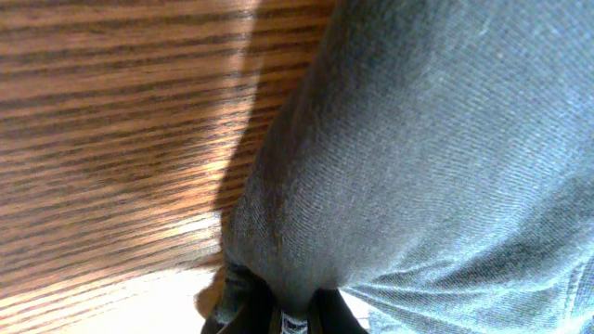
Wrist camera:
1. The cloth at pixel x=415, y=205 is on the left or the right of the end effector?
right
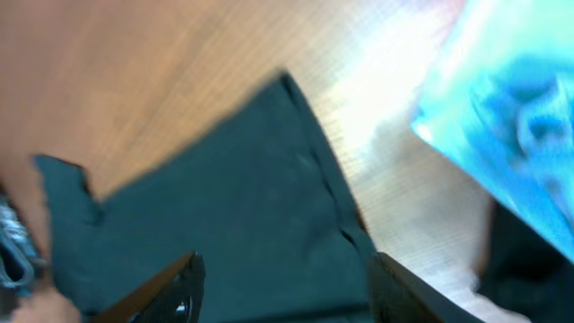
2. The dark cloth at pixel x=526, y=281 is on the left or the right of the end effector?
right
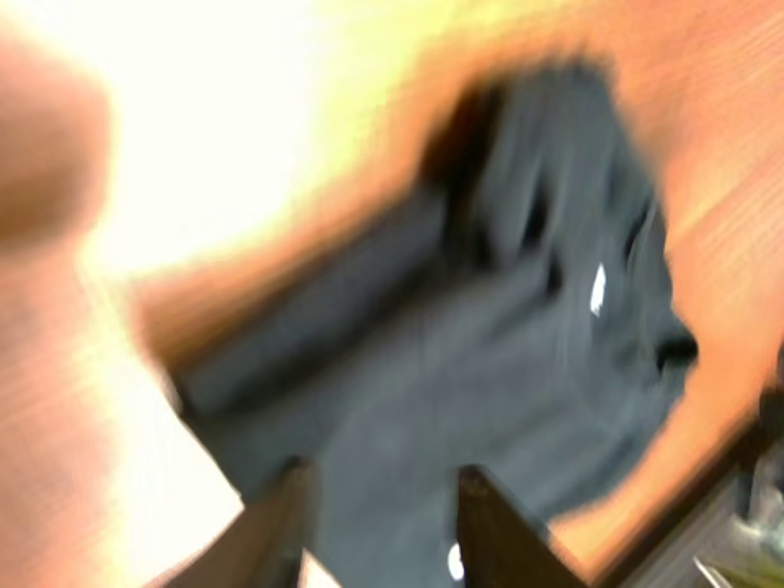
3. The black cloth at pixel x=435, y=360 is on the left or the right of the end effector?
right
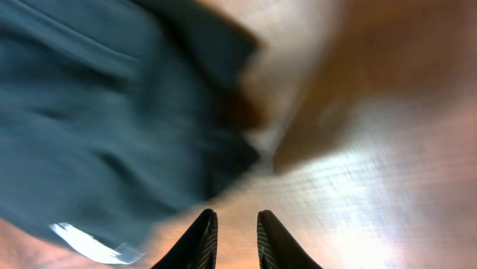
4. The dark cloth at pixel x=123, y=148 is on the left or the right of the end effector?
left
